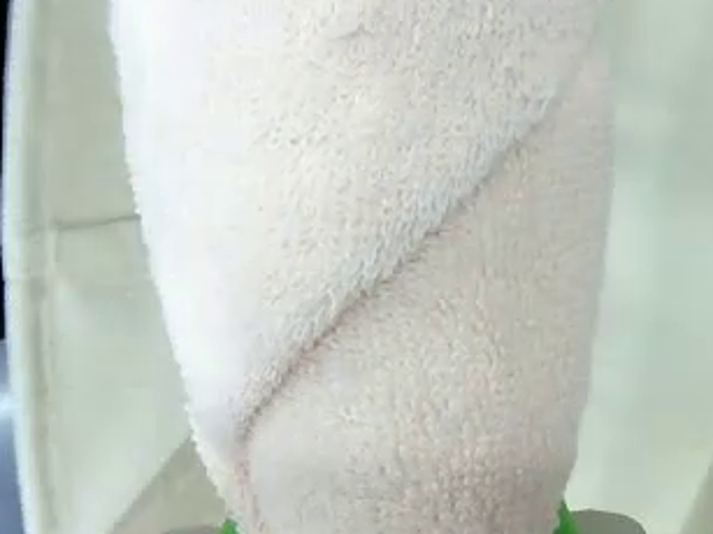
true distance the spot at pixel (x=24, y=291) to the spot at pixel (x=66, y=493) (m)	0.073
Euclidean distance the spot at pixel (x=249, y=138) to the spot at pixel (x=19, y=240) (m)	0.155
farther from camera (the spot at pixel (x=249, y=138) vs the spot at pixel (x=66, y=493))	spot at pixel (x=66, y=493)
estimated depth of the spot at pixel (x=24, y=163) (m)	0.213
the spot at pixel (x=19, y=240) range from camera (m)	0.221
less depth (the spot at pixel (x=361, y=361) vs the spot at pixel (x=24, y=291))	spot at pixel (x=361, y=361)
